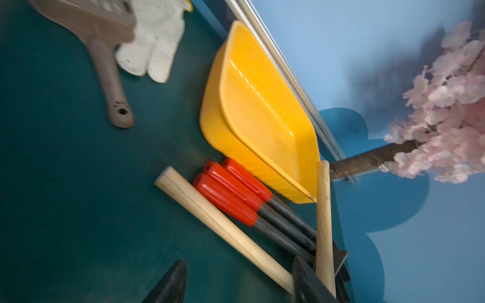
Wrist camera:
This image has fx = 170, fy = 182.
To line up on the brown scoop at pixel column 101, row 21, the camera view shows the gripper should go up.
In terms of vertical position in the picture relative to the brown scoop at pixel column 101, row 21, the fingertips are further down.
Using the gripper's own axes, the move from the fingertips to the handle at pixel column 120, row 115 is 11.7 cm to the left, 5.4 cm up and 10.8 cm forward.
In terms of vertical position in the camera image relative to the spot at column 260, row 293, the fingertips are further up.
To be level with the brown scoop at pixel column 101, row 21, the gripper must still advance 14.9 cm.
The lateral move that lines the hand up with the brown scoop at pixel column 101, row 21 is 13.6 cm to the left.
